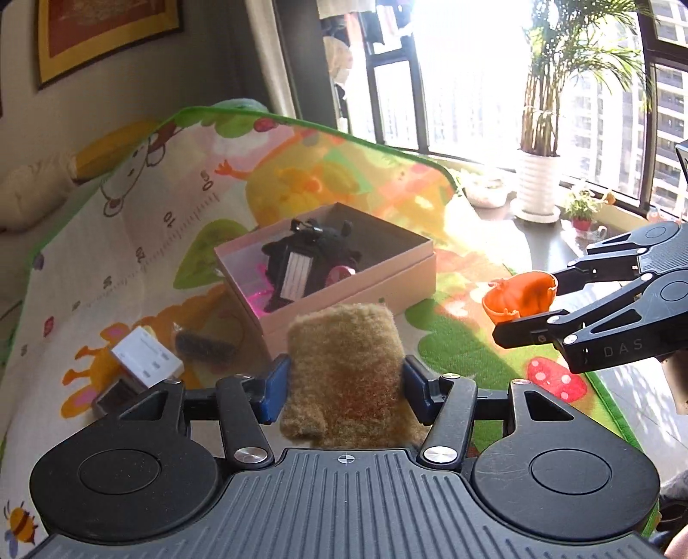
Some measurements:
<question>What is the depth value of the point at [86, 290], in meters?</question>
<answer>It's about 0.535 meters away.</answer>
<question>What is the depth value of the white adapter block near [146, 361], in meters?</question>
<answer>It's about 0.284 meters away.</answer>
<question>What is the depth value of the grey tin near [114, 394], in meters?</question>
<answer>It's about 0.260 meters away.</answer>
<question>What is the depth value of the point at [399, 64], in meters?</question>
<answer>It's about 2.392 meters away.</answer>
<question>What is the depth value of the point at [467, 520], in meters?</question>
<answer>It's about 0.041 meters away.</answer>
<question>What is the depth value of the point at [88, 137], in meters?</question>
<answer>It's about 0.892 meters away.</answer>
